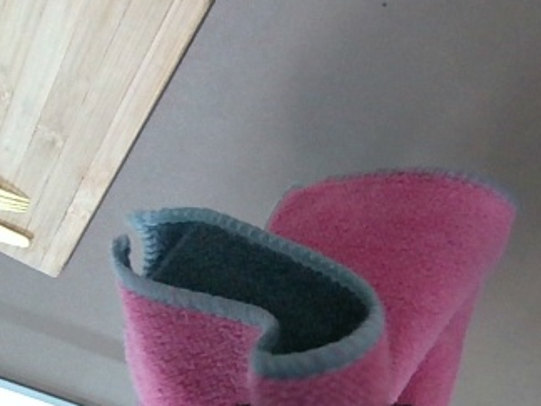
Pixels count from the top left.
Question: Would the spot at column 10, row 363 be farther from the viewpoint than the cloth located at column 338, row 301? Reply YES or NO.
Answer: YES

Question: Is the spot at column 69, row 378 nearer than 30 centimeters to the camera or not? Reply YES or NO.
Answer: NO

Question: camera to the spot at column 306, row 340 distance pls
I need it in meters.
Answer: I'd say 0.176 meters.

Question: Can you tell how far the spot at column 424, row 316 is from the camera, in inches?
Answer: That's 7.5 inches.

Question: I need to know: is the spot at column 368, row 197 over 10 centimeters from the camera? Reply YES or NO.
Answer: YES

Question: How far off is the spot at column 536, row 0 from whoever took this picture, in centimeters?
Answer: Looks like 35.8 centimeters.

